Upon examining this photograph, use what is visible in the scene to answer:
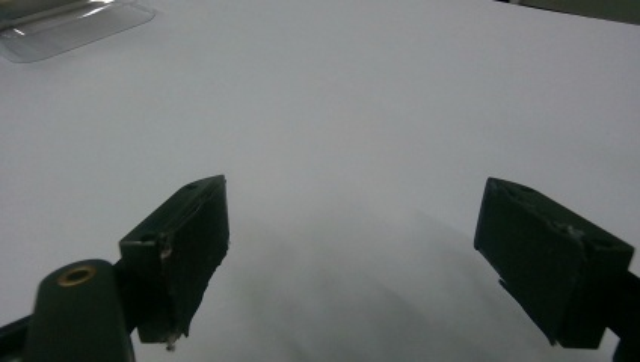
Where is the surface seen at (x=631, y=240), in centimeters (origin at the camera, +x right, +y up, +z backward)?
(13.6, -2.6, -14.2)

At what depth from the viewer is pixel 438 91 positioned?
0.22m

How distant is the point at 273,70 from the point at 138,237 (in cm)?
20.8

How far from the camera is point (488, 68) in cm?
24.4

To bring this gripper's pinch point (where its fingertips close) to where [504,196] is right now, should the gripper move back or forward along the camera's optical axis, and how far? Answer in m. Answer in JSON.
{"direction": "back", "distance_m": 0.028}

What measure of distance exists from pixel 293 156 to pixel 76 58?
0.23 m

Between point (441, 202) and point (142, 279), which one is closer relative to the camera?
point (142, 279)

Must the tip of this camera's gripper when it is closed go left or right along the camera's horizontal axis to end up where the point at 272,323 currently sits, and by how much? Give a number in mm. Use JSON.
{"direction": "left", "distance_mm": 26}

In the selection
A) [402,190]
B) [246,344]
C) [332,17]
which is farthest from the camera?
[332,17]

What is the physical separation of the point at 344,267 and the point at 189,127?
0.13 m

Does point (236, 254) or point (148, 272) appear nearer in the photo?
point (148, 272)

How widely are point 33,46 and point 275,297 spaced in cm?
33.1

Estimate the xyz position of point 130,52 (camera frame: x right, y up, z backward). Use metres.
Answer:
(-0.160, 0.109, -0.276)

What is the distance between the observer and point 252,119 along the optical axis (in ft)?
0.68

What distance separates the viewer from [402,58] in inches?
10.14

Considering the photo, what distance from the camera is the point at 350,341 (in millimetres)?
116

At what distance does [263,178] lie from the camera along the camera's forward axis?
0.563ft

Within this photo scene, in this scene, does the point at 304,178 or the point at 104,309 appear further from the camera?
the point at 304,178

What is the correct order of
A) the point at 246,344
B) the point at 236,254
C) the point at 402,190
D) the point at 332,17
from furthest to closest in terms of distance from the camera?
the point at 332,17 → the point at 402,190 → the point at 236,254 → the point at 246,344

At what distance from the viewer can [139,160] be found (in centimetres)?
18.3

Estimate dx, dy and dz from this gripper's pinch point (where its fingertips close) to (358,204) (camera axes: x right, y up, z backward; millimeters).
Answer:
(10, -5, -47)

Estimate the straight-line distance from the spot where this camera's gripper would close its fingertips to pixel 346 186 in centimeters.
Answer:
5.5

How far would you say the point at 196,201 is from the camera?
0.258 feet

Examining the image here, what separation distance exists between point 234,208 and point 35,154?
130 millimetres

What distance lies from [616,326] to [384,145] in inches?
5.27

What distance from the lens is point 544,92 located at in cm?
22.0

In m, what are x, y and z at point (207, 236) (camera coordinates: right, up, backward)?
(-0.028, -0.014, -0.082)
